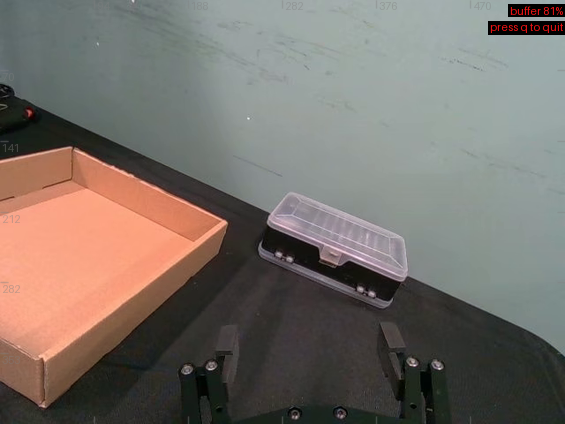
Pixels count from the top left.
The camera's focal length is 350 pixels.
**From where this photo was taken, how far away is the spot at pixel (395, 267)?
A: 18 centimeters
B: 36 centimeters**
B

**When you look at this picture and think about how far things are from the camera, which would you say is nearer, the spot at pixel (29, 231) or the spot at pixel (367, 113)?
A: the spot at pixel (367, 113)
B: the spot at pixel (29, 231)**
B

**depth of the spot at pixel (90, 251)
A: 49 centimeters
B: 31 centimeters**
B

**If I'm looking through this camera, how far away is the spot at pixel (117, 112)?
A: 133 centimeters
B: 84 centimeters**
B

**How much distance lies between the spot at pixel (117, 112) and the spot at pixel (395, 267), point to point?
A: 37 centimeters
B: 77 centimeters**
B

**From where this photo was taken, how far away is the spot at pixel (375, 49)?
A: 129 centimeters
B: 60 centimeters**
B

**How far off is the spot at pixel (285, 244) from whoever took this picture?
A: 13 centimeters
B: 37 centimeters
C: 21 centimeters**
B

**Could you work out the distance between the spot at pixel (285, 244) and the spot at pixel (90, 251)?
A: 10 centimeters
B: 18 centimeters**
B

